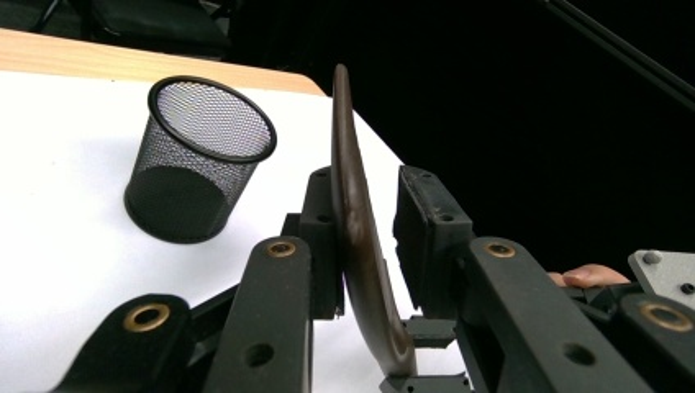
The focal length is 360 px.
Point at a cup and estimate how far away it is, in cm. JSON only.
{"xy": [204, 164], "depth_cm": 22.9}
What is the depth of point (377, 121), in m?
1.367
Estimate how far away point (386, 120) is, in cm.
134.1
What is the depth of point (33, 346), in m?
0.190
